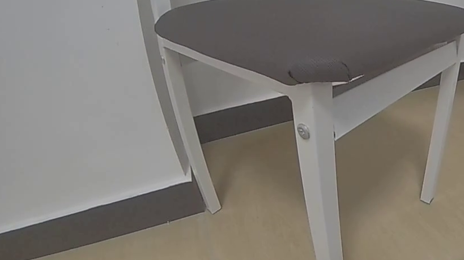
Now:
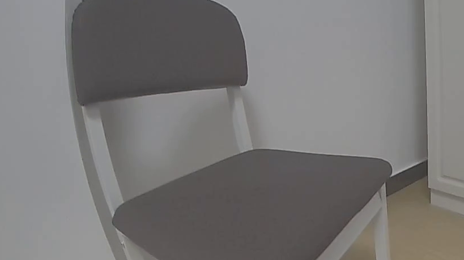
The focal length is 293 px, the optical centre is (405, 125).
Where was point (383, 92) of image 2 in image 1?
out of view
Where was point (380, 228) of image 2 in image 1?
[444, 92]
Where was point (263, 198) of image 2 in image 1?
[333, 10]
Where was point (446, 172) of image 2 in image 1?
out of view
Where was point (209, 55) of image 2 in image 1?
out of view
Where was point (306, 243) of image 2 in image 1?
[384, 42]
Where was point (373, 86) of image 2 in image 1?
out of view
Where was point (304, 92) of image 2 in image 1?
out of view
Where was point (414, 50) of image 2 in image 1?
out of view
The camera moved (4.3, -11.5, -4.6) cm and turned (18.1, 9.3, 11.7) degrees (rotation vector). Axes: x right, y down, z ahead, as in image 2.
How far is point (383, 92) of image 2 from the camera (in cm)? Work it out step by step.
Match in image 1: out of view, so can't triangulate
Depth: about 125.9 cm
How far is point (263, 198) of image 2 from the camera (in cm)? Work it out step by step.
Match in image 1: (333, 10)
Lens distortion: too large to triangulate
Depth: about 40.1 cm
